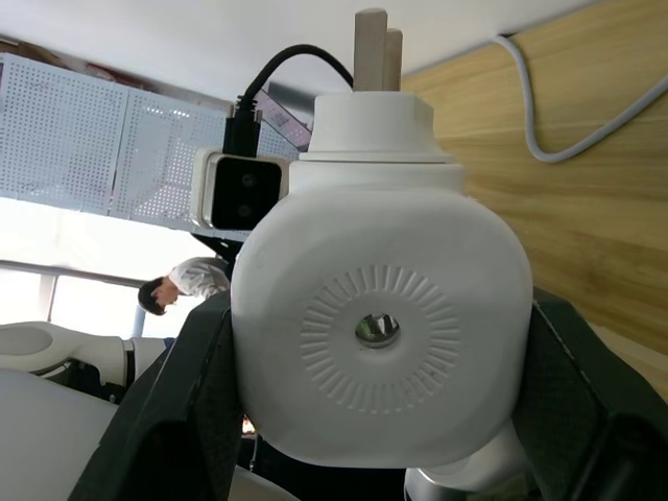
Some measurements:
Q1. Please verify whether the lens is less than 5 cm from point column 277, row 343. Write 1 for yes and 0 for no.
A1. 0

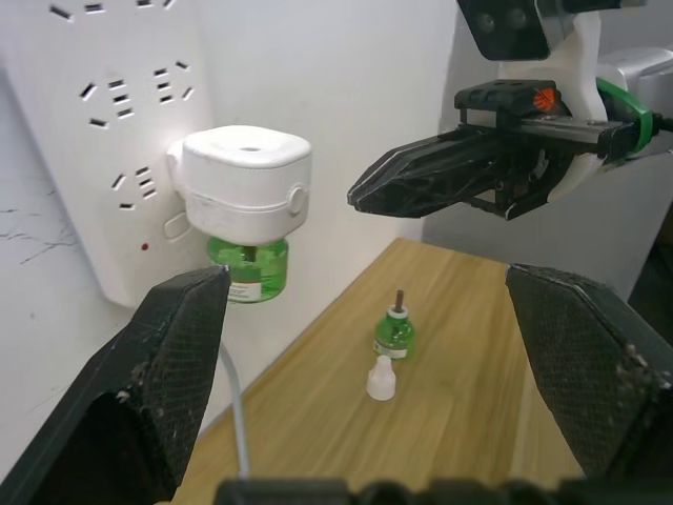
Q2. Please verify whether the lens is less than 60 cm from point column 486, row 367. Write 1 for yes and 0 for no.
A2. 1

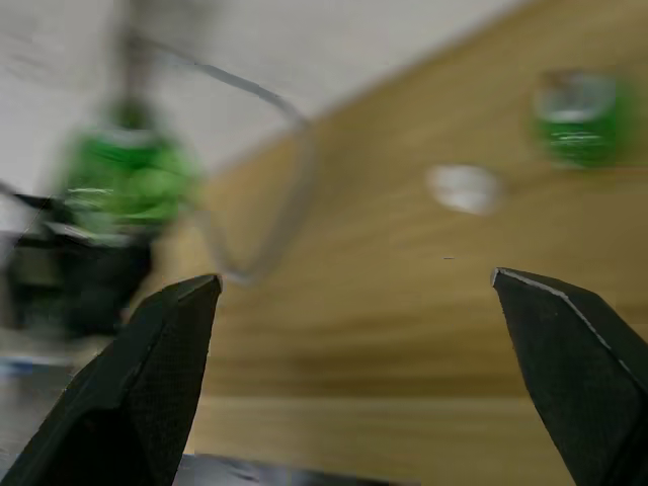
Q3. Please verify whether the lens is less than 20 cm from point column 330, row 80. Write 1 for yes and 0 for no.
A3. 0

